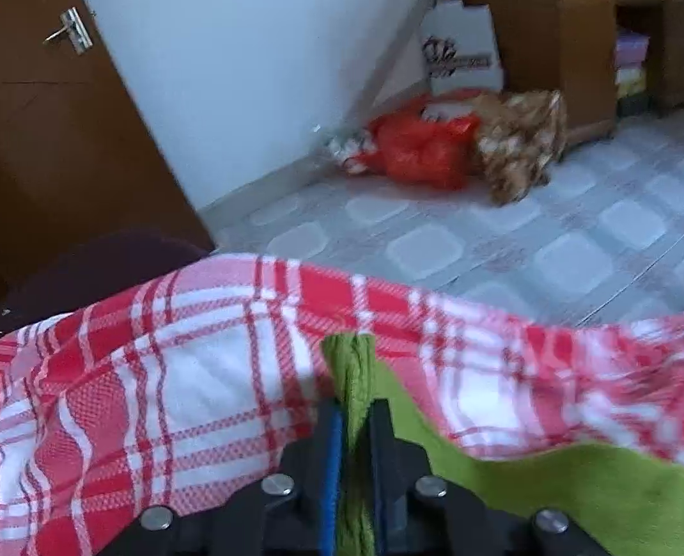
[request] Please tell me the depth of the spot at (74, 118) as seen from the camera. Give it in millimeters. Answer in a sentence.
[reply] The range from the camera to the spot at (74, 118) is 723 mm.
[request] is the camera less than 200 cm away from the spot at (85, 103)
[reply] Yes
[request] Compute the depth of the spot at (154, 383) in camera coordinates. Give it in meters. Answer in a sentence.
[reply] Relative to the camera, the spot at (154, 383) sits at a depth of 0.154 m.
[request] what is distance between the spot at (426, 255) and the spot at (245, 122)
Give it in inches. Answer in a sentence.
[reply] The 3D distance between the spot at (426, 255) and the spot at (245, 122) comes to 29.0 in.
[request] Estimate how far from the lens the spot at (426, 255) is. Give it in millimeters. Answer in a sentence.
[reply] The spot at (426, 255) appears at a camera distance of 958 mm.
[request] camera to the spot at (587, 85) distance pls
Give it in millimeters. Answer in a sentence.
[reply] Along the camera's viewing axis, the spot at (587, 85) is 942 mm out.
